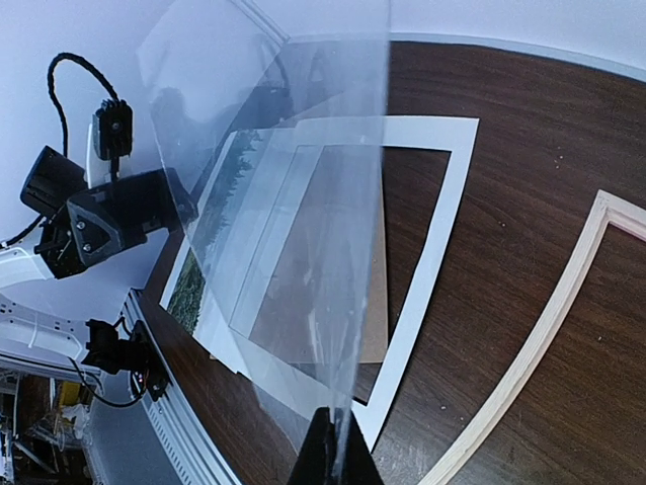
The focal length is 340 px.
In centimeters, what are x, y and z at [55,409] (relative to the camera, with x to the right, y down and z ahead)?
(-81.6, 50.8, 73.7)

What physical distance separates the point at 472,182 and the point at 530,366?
0.656 ft

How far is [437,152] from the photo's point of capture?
38.4cm

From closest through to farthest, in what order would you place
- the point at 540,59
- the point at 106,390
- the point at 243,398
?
the point at 540,59 < the point at 243,398 < the point at 106,390

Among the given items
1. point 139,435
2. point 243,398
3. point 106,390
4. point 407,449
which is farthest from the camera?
point 106,390

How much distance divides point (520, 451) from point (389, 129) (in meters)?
0.407

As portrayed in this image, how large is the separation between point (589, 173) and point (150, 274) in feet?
2.677

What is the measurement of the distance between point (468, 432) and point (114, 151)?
1.345 feet

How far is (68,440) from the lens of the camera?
2.332 ft

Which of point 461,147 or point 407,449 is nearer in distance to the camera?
point 407,449

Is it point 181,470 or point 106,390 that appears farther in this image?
point 106,390

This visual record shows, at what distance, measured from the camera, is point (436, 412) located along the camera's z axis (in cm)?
29.3

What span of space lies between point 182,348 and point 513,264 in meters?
0.536

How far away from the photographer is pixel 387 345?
1.133 feet

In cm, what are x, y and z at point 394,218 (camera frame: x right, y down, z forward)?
(8.2, -2.8, 39.1)

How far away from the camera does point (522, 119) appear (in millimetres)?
329

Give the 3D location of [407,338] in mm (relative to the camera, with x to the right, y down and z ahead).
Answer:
(86, 98, 335)

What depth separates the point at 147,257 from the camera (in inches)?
29.40

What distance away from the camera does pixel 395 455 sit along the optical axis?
0.982 feet

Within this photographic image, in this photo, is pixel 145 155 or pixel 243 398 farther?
pixel 145 155

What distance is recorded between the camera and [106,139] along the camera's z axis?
0.258 m

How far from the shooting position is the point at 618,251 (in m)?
0.235

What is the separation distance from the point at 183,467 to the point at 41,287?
1.691 ft
